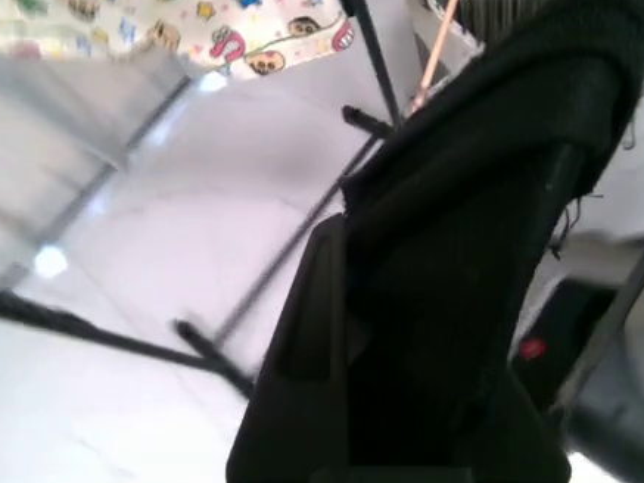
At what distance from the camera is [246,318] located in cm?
116.7

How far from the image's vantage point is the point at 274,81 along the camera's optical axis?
1.434 m

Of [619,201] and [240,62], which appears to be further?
[619,201]

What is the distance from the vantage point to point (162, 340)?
1.216 m

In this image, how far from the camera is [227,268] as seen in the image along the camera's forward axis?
1242 mm

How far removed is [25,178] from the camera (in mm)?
1343

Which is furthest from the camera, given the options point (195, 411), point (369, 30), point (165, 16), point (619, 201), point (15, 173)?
point (15, 173)

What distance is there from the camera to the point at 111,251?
138.2cm

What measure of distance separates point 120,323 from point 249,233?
16.81 inches

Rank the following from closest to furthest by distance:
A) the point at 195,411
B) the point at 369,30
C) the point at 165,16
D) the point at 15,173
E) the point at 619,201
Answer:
the point at 165,16 < the point at 369,30 < the point at 619,201 < the point at 195,411 < the point at 15,173

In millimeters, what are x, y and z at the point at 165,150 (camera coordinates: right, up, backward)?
(-479, 278, -1468)

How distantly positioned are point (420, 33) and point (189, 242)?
0.795 meters

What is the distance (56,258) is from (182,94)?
634 millimetres

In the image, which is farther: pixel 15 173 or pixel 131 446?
pixel 15 173

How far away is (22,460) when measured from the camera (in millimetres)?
1203

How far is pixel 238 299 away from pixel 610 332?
3.183 ft

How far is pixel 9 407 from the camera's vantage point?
1.278m

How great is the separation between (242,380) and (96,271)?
598 millimetres

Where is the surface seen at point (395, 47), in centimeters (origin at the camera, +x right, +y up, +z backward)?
(20.9, 54.7, -134.6)

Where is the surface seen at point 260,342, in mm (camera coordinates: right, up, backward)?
(-146, -241, -1128)

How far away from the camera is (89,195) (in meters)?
1.475

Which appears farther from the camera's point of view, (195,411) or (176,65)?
(176,65)

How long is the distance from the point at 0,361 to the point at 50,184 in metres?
0.526
